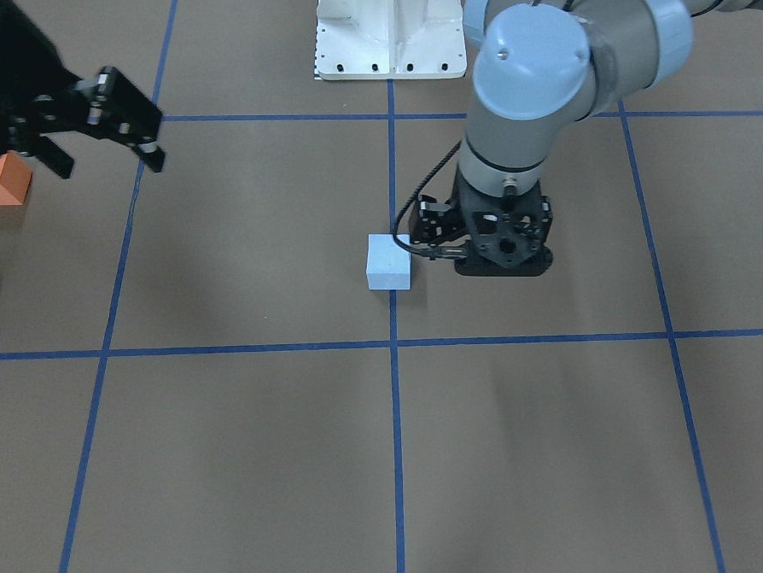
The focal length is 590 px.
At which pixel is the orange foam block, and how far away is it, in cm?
(4, 179), 85.9 cm
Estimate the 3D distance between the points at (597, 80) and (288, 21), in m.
0.807
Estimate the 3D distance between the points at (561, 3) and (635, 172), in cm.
53.1
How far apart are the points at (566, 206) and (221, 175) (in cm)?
54.9
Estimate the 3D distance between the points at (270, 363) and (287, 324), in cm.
6.1
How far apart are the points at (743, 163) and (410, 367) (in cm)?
66.2
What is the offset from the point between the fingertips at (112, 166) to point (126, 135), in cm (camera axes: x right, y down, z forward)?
4.3, -1.5, -5.8
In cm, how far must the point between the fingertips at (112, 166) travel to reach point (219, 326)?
34.8
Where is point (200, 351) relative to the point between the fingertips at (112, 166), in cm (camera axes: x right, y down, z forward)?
-3.2, 20.7, 28.2
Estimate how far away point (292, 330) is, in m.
0.838
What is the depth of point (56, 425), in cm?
76.6
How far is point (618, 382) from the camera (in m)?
0.825
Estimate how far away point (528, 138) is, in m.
0.447
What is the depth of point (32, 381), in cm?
78.5
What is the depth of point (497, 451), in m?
0.781
